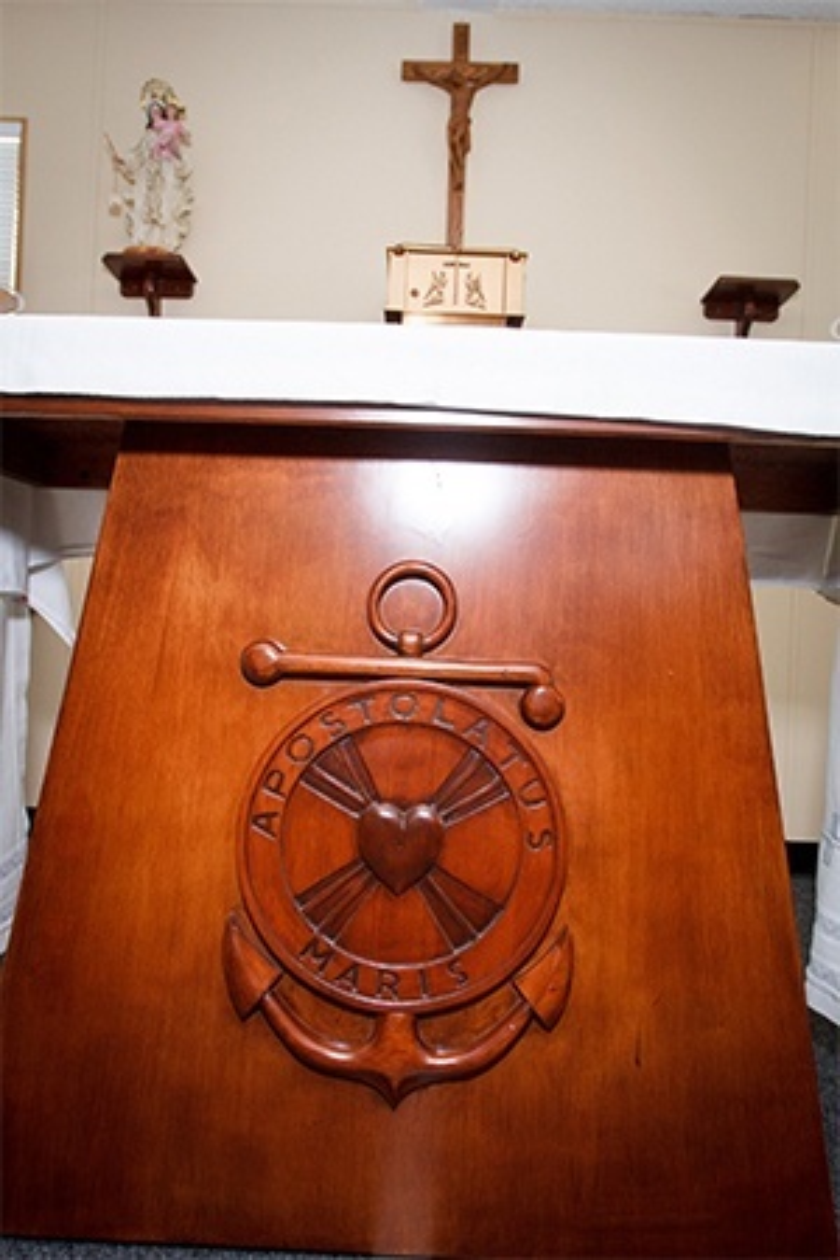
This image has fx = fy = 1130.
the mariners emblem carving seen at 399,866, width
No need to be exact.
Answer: 322 millimeters
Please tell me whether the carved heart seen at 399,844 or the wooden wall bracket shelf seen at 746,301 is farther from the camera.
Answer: the wooden wall bracket shelf
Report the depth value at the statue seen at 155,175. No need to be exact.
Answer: 2701 millimeters
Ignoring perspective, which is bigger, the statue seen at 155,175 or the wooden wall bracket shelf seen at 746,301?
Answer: the statue
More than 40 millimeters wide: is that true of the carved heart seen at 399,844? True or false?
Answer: true
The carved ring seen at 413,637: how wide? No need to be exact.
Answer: 95 millimeters
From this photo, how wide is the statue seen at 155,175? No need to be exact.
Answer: 188 millimeters
